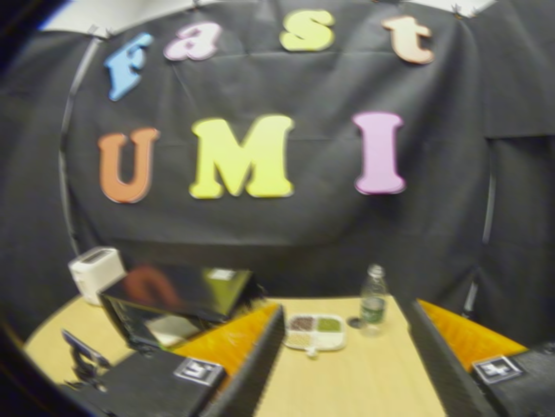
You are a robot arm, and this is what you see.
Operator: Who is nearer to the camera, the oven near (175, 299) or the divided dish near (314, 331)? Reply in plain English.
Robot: Looks like the oven.
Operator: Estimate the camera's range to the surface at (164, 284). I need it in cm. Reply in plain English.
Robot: The camera is 52.2 centimetres from the surface at (164, 284).
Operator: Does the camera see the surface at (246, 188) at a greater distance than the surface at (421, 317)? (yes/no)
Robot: Yes
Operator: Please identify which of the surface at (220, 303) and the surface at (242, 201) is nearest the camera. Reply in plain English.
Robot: The surface at (220, 303).
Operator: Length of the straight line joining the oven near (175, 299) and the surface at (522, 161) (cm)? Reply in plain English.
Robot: They're about 103.2 centimetres apart.
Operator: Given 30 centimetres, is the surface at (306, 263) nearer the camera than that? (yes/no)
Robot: No
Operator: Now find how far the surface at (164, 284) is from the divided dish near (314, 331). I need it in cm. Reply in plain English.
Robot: It comes to 38.9 centimetres.
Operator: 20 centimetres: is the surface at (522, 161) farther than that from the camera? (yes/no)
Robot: Yes
